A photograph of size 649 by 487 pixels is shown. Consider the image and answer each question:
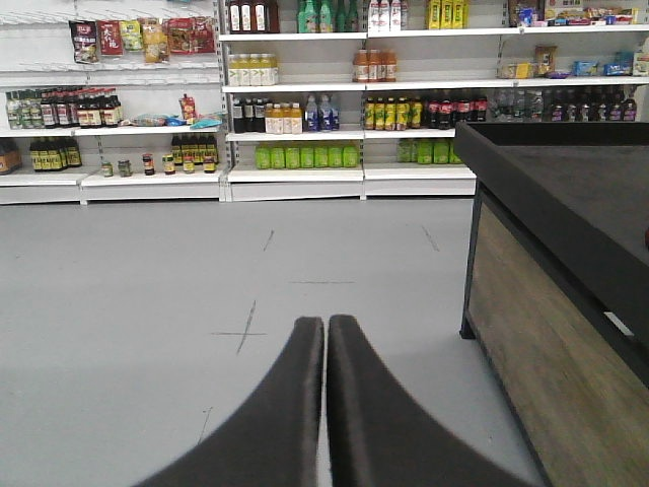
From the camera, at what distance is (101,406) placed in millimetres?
1465

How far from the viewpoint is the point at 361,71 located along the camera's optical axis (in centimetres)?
310.7

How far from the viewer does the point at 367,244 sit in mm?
2528

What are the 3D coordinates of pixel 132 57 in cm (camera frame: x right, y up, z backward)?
(-122.0, 110.3, -326.6)

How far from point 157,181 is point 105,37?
96.5 centimetres

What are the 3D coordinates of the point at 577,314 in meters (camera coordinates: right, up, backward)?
(0.474, -0.160, -0.936)

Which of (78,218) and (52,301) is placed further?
(78,218)

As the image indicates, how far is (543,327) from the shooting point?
42.95 inches

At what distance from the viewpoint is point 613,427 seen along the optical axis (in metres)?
0.819

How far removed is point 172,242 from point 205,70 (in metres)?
1.324

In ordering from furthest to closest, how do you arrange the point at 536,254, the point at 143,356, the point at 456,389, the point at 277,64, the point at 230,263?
1. the point at 277,64
2. the point at 230,263
3. the point at 143,356
4. the point at 456,389
5. the point at 536,254

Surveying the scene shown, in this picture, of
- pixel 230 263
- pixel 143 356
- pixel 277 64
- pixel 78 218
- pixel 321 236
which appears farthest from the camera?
pixel 277 64

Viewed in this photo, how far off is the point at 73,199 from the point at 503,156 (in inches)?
112.51

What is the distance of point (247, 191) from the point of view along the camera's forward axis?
3.198 m

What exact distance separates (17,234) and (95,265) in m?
0.721

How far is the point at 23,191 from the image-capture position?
318.2 centimetres

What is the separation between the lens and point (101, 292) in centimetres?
211.0

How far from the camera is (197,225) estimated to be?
2.813 metres

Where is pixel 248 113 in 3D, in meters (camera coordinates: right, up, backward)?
(-0.462, 0.731, -3.194)

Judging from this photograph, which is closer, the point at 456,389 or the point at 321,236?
the point at 456,389

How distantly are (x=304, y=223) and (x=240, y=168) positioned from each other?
32.11 inches

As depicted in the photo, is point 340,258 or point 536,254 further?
point 340,258

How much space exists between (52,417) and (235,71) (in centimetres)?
219.9
